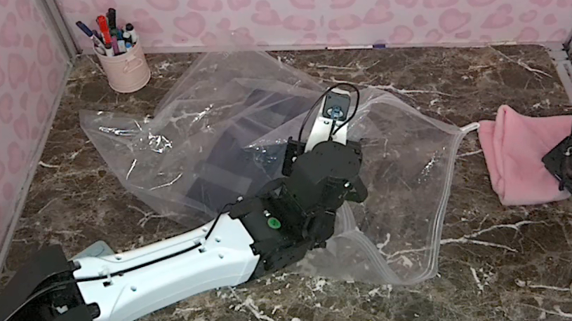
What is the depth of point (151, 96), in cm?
115.5
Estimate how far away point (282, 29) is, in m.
1.239
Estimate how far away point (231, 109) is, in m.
1.132
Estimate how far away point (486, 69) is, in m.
1.198
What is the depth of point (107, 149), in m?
0.968
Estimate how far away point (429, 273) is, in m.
0.833
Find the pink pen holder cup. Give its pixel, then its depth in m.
(130, 70), 1.104 m
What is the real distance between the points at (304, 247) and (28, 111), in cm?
77.6
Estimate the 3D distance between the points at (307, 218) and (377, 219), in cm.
41.6
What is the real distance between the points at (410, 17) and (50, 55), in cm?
83.0
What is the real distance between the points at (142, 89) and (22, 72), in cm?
24.2
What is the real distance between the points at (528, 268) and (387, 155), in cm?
31.6
